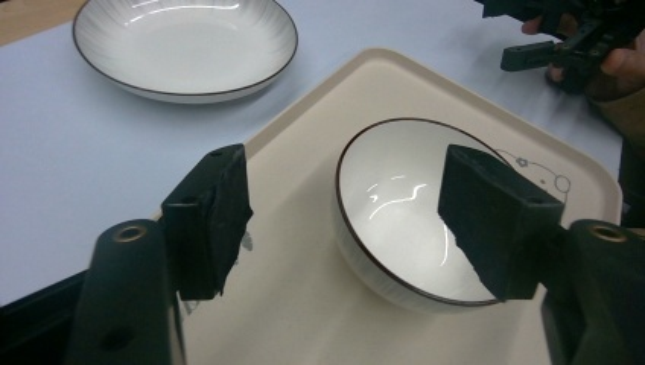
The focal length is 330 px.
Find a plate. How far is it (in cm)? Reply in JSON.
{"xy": [184, 46], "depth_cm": 30.8}
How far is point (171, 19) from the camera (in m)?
0.318
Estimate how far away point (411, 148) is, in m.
0.217
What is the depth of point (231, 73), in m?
0.297
